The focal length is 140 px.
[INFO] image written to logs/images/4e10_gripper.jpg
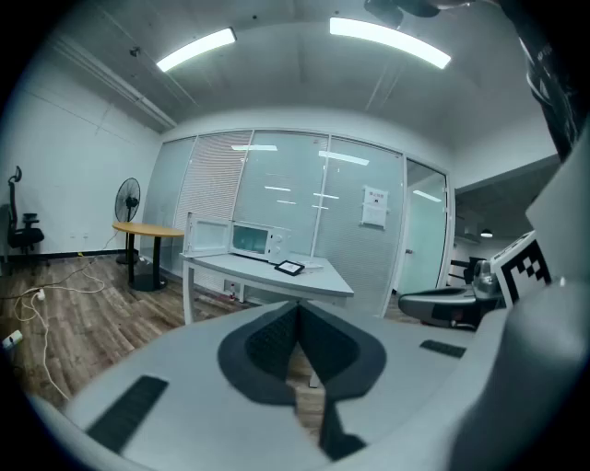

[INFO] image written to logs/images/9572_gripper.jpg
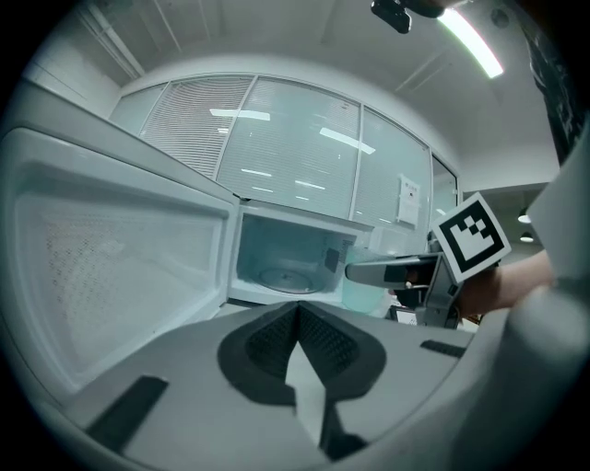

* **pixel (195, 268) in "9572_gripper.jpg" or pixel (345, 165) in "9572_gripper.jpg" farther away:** pixel (345, 165) in "9572_gripper.jpg"
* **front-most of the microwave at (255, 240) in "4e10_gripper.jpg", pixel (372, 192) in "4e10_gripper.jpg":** the microwave at (255, 240) in "4e10_gripper.jpg"
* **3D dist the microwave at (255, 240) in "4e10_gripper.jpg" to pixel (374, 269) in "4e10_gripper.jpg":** 4.7ft
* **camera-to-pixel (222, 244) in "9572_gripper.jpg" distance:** 0.8ft
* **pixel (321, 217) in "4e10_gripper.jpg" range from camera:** 5.3ft
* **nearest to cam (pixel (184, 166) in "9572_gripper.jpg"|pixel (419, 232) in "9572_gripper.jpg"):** pixel (184, 166) in "9572_gripper.jpg"
